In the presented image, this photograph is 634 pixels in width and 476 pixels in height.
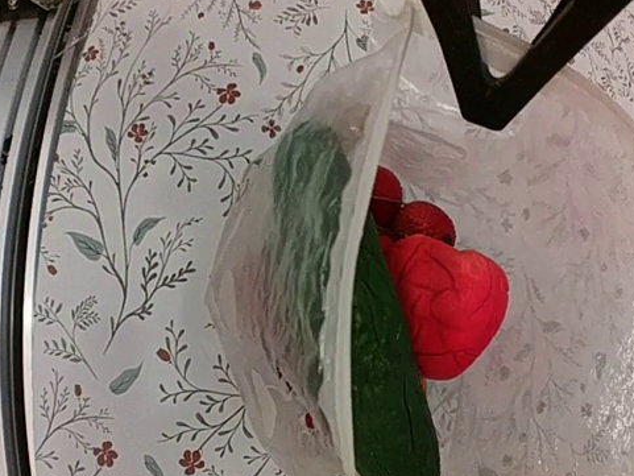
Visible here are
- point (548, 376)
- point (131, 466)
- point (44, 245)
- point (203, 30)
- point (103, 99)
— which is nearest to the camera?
point (548, 376)

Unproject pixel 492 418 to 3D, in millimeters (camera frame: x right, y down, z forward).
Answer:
(97, 100, 223)

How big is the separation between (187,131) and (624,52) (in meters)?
0.559

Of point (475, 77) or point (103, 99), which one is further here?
point (103, 99)

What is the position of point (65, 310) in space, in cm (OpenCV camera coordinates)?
(-18.1, 4.9, 28.4)

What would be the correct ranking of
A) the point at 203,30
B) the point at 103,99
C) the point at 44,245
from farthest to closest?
the point at 203,30
the point at 103,99
the point at 44,245

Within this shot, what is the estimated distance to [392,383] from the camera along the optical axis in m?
0.114

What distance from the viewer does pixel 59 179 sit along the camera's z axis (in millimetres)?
302

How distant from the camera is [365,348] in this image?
0.363ft

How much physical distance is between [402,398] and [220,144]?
265mm

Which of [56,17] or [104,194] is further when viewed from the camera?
[56,17]

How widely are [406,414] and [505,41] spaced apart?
0.380 feet

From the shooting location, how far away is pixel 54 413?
0.266m

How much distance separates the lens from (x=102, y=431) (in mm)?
271

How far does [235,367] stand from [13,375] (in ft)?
0.563

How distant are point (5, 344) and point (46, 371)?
4.0 centimetres

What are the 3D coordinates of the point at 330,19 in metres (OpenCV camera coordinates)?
(0.010, -0.201, 0.379)

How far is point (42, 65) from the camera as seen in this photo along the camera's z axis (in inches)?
12.52

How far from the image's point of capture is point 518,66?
119 mm

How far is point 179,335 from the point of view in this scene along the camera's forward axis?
29.8 cm

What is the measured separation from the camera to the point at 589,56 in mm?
451

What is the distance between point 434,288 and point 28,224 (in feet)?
0.963

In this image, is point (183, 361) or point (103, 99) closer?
point (183, 361)
